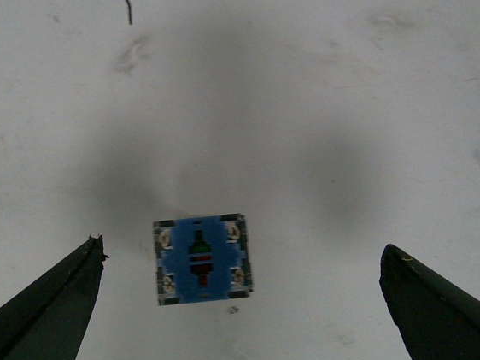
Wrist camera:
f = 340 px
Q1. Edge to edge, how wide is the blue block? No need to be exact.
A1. Approximately 3 cm.

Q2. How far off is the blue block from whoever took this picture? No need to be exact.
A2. The camera is 12 cm from the blue block.

